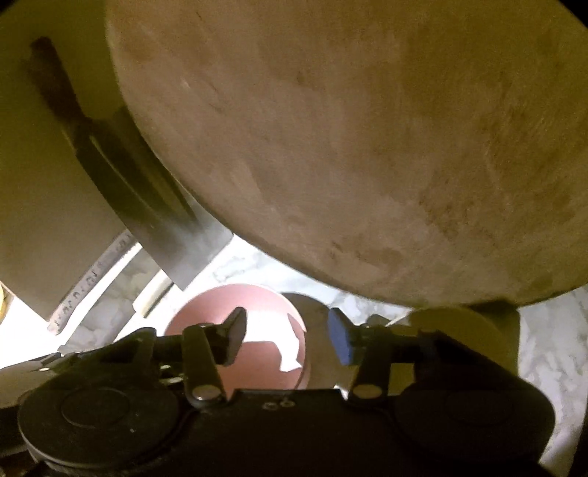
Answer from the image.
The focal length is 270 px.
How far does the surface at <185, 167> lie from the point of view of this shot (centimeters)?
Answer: roughly 15.6cm
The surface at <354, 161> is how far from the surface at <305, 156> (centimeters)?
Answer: roughly 2.4cm
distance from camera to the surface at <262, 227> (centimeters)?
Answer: roughly 18.4cm
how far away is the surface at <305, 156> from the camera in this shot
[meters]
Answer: roughly 0.129m
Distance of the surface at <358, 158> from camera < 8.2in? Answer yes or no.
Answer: yes
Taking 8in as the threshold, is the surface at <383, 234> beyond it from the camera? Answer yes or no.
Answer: no
